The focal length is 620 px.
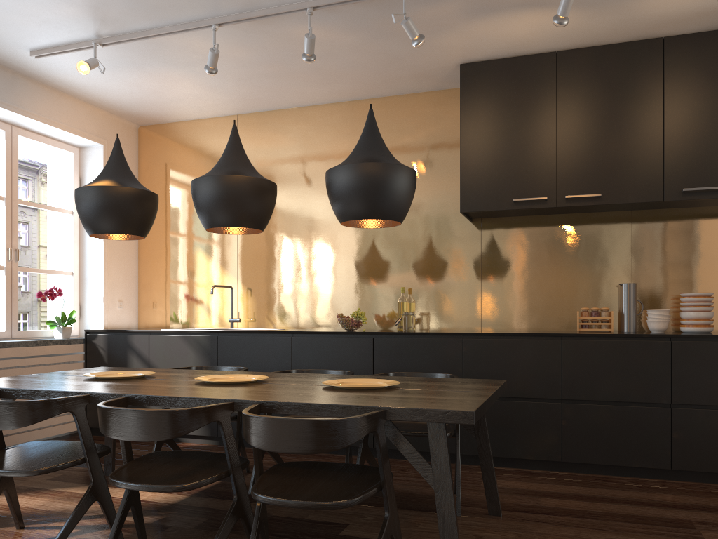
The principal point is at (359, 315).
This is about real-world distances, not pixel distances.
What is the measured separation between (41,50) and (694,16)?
417 centimetres

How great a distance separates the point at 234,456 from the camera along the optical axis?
7.78 ft

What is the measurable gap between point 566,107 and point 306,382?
104 inches

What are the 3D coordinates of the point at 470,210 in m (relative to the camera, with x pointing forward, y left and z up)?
(4.36, -0.79, 0.74)

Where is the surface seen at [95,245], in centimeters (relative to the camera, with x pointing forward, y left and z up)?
(543, 231, 61)

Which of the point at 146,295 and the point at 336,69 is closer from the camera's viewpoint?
the point at 336,69

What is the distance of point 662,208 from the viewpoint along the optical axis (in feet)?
14.4

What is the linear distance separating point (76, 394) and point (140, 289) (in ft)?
11.1

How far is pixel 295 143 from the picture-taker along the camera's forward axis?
5322 millimetres

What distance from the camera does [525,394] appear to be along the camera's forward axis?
158 inches

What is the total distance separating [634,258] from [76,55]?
4.17 metres

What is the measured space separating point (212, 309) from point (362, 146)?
10.6 ft

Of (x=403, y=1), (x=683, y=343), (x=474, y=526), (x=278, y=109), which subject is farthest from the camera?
(x=278, y=109)

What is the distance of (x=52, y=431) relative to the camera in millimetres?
4882

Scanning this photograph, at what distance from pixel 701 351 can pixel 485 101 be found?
7.09 ft

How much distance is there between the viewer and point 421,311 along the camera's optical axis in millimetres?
4959

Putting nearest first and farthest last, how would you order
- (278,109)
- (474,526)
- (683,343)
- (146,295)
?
(474,526), (683,343), (278,109), (146,295)

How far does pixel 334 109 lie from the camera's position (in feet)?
17.1

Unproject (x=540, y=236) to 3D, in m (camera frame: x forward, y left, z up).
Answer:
(4.66, -1.37, 0.60)

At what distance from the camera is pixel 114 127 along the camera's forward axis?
18.2ft

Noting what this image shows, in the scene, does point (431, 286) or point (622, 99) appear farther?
point (431, 286)

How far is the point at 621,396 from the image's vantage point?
3829 mm

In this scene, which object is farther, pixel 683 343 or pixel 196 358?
pixel 196 358
